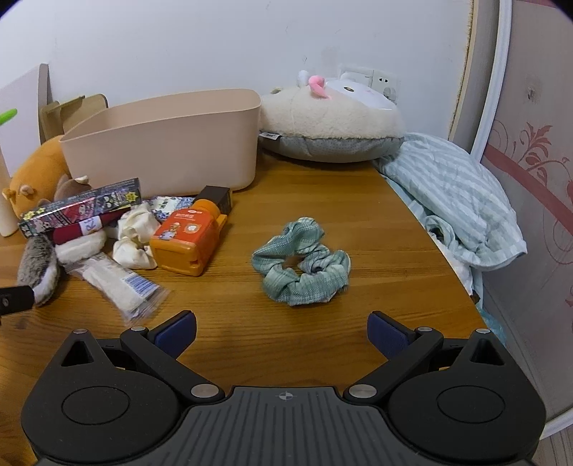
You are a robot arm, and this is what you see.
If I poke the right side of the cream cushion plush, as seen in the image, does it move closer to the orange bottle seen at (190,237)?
yes
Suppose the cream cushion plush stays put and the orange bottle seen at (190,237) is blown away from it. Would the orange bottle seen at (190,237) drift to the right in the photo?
no
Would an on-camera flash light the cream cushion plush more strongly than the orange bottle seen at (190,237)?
no
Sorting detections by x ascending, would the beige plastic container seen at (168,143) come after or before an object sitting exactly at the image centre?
before
